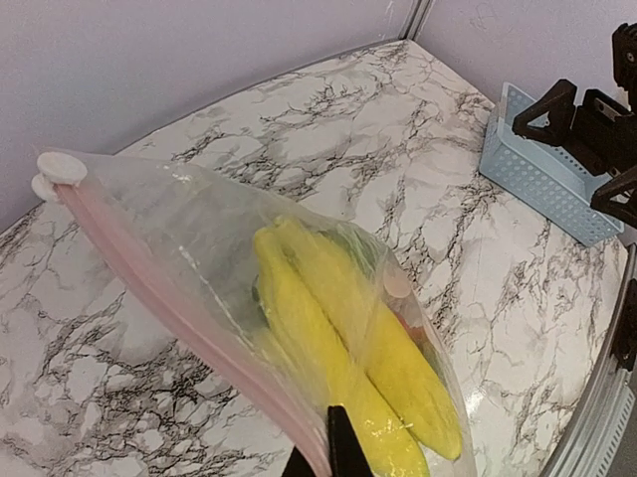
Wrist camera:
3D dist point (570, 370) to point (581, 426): 9.1 centimetres
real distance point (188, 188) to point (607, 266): 72.6 centimetres
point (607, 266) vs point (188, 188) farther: point (607, 266)
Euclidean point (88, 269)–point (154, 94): 25.1 centimetres
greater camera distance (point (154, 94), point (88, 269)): point (154, 94)
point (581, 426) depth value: 33.8 centimetres
